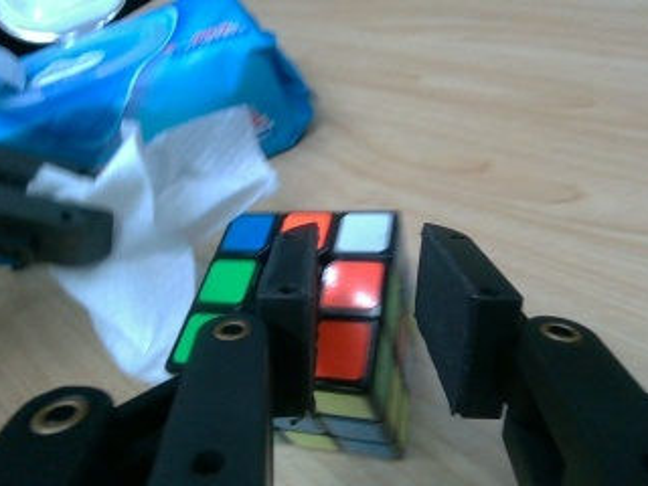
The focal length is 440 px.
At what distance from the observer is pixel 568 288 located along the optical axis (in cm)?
15.9

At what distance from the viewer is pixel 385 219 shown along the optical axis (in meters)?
0.11

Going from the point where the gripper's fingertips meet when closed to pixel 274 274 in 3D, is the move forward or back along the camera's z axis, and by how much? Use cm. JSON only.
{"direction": "back", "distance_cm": 3.4}

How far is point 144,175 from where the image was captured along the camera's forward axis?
0.13 metres

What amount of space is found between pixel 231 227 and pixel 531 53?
0.23 metres

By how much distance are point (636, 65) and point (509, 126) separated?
7.8cm

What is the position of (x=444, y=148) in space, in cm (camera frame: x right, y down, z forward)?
(6.2, -4.8, 22.5)

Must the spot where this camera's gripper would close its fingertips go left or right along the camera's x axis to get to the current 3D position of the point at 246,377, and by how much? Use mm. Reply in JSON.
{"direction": "left", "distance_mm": 20}

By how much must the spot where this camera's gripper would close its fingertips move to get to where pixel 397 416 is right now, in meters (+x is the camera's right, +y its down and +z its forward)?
(0.010, 0.038, 0.000)

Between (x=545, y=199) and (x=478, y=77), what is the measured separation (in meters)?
0.11

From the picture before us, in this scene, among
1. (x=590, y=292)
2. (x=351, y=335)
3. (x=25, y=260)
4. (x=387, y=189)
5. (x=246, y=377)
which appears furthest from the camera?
(x=387, y=189)

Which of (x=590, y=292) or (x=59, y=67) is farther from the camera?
(x=59, y=67)

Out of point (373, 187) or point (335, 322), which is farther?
point (373, 187)

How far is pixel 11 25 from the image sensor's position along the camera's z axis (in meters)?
0.27

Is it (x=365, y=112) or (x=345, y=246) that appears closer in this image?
(x=345, y=246)

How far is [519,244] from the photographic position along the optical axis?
0.580 ft

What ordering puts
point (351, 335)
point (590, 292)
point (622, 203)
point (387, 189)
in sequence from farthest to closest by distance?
1. point (387, 189)
2. point (622, 203)
3. point (590, 292)
4. point (351, 335)

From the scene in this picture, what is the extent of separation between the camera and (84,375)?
0.622 feet

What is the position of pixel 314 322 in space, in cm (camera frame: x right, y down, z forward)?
(-0.2, 1.5, 8.1)

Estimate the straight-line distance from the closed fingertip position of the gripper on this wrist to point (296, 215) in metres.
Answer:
0.03

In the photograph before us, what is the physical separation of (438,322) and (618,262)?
0.368 ft

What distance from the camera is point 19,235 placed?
11.8cm

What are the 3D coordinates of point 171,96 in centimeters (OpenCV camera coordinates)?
(-7.4, -7.1, 21.3)

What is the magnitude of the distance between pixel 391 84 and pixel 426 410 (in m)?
0.20

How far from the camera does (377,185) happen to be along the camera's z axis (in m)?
0.22

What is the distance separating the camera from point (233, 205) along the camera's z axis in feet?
0.52

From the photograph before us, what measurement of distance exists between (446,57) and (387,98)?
52mm
